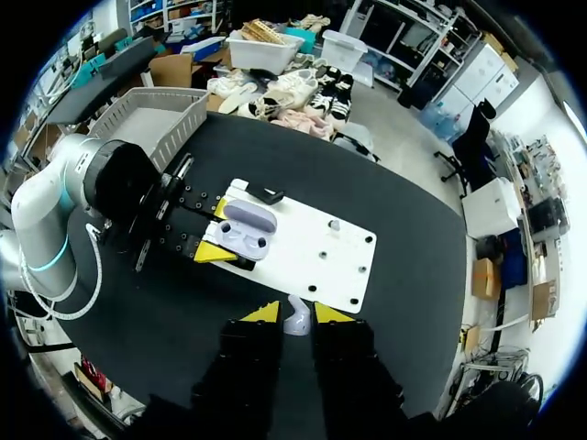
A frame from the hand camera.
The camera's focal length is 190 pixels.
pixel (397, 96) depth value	85.1 inches
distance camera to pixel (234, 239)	6.1 inches
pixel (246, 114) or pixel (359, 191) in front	pixel (359, 191)
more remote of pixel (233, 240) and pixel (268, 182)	pixel (268, 182)
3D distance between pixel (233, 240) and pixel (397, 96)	129.6 inches
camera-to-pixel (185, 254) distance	5.9 inches
